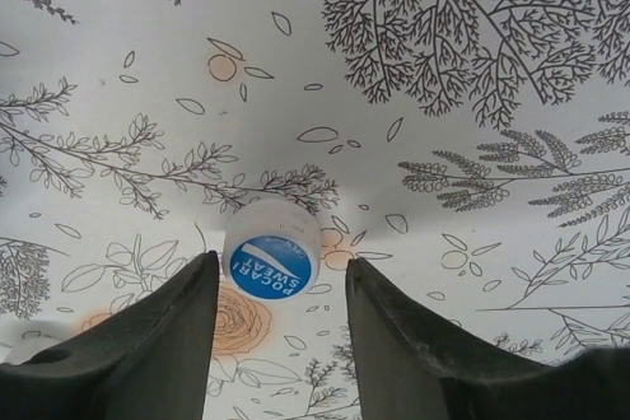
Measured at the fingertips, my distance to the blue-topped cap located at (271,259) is 0.6 centimetres.
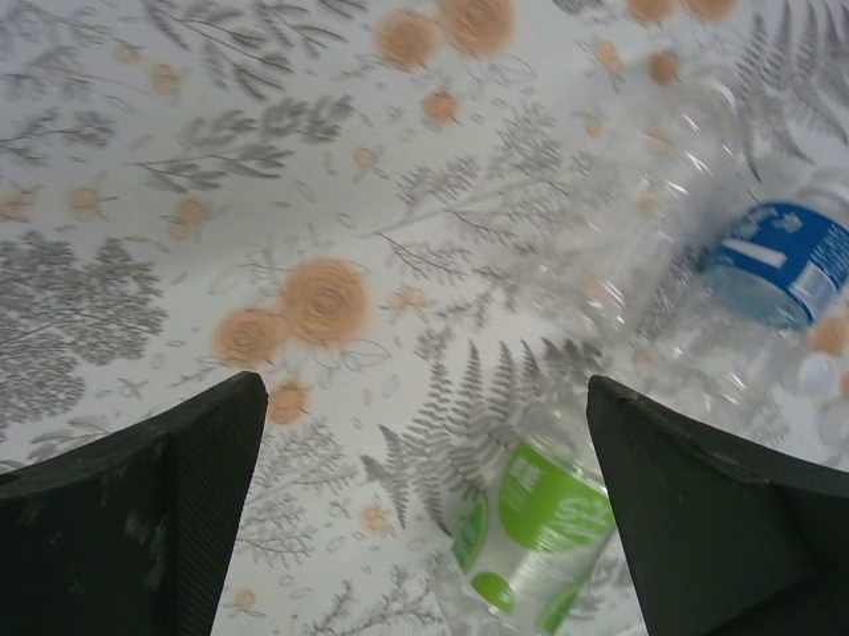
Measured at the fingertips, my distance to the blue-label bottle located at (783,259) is 22.5 centimetres.
